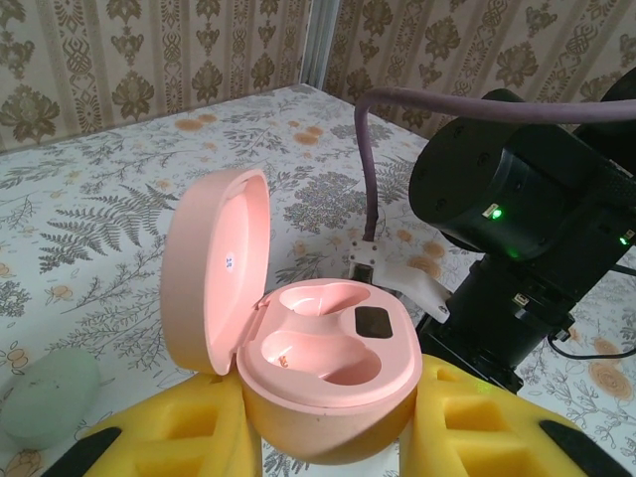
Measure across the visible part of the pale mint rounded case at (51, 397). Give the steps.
Actual span: about 4.9 cm
Edges: (24, 370), (78, 424)
Span in pixels = sqrt((78 - 24)^2 + (424 - 370)^2) = 76 px
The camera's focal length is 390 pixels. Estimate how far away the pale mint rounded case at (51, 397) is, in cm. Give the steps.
Distance from the camera = focal length * actual span / span in pixels = 390 * 4.9 / 76 = 25.1 cm
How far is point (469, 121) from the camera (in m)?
0.185
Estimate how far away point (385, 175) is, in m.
0.587
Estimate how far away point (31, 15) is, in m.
0.432
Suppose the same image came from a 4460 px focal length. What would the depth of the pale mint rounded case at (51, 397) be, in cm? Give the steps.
Distance from the camera = focal length * actual span / span in pixels = 4460 * 4.9 / 76 = 287.6 cm
